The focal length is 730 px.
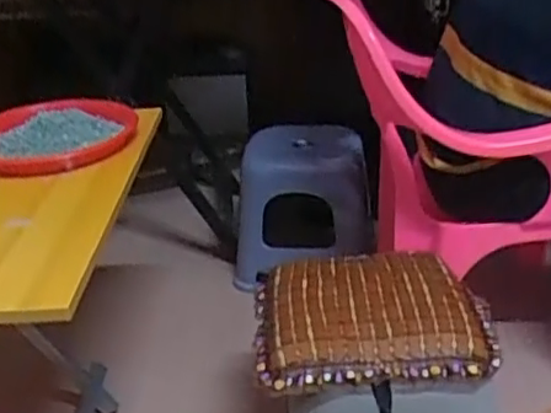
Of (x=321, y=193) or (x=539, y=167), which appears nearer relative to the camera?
(x=539, y=167)

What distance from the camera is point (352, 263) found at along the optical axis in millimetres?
1049

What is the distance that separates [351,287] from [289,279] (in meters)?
0.087

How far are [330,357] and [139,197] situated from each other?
3.772ft

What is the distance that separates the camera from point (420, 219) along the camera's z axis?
4.257 ft

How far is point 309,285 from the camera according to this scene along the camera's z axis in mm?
1002

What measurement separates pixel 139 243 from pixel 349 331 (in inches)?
34.87

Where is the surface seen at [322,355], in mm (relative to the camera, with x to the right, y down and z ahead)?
(58, 183, 890)

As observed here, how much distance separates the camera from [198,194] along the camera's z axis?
5.342 feet

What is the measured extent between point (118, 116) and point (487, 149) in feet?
1.811

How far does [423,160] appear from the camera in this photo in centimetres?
118.9

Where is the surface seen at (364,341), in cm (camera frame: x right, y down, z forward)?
(11.3, 17.0, 91.6)

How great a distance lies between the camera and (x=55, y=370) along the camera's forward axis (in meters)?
1.258

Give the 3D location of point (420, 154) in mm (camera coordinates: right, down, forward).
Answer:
(235, -85, 1181)

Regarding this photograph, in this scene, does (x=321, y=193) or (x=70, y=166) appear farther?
(x=321, y=193)

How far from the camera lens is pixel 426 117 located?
1017 mm

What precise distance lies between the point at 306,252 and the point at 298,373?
2.371 feet

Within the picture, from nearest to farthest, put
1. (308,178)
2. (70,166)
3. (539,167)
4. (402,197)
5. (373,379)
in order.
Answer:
1. (373,379)
2. (70,166)
3. (539,167)
4. (402,197)
5. (308,178)

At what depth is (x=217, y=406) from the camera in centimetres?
129.8

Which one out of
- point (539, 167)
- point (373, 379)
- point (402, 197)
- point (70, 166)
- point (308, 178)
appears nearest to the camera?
point (373, 379)

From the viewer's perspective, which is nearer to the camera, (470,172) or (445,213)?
(470,172)

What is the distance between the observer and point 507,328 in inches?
55.37

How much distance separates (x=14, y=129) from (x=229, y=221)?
654 mm
